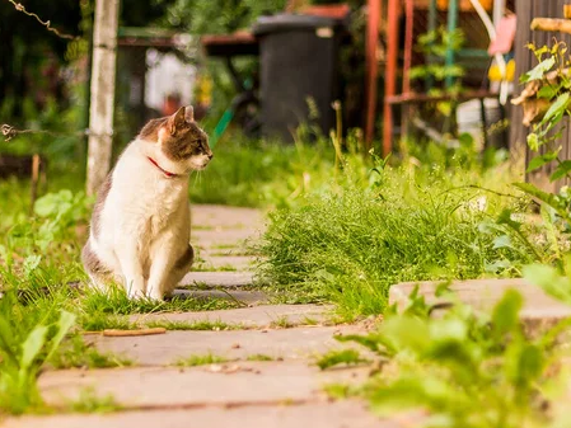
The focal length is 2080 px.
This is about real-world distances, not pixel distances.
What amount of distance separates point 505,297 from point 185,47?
21866 millimetres

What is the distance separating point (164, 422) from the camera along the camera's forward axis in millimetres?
4354

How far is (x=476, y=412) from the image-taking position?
3.91 m

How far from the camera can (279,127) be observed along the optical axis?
19094 millimetres

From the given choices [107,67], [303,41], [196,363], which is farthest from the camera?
[303,41]

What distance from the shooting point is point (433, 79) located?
19994 mm

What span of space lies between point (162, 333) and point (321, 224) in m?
1.63

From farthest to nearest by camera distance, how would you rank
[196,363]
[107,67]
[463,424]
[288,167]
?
[288,167], [107,67], [196,363], [463,424]

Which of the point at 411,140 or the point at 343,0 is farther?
the point at 343,0

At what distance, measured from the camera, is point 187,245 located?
8.01 meters

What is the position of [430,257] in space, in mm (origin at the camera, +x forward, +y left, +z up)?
(6988, -487, -145)

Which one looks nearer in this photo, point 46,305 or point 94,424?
point 94,424

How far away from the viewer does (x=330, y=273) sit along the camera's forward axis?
23.5ft

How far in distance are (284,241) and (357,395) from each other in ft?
11.0

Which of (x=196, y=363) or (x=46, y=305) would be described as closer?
(x=196, y=363)

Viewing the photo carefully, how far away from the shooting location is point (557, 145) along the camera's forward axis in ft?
33.4

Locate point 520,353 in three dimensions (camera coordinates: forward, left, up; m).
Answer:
(4.16, -0.47, -0.28)

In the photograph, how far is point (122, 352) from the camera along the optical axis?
5587 mm

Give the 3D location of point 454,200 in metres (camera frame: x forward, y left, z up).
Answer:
(7.88, -0.64, 0.05)

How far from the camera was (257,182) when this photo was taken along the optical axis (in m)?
15.2

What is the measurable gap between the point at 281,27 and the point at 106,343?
13.1 meters

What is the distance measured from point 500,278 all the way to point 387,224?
122cm

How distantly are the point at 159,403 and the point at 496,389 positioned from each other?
0.79 m
